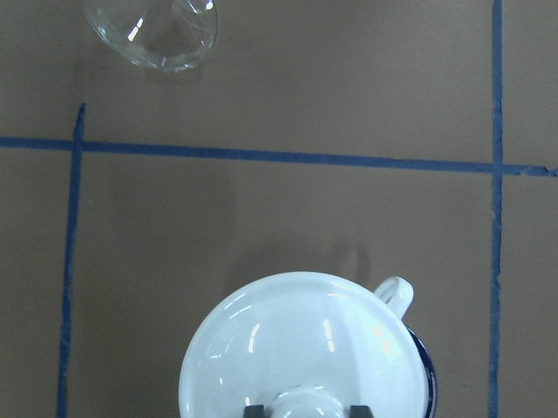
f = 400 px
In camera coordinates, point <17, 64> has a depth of thirty-eight centimetres.
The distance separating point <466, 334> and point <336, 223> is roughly sixteen centimetres.
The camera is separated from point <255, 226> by thirty-eight centimetres.
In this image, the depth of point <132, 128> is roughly thirty-eight centimetres.
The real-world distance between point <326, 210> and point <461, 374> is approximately twenty centimetres.
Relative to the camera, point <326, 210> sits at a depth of thirty-eight centimetres.
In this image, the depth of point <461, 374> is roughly thirty-eight centimetres.
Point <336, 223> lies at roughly thirty-eight centimetres from the camera.
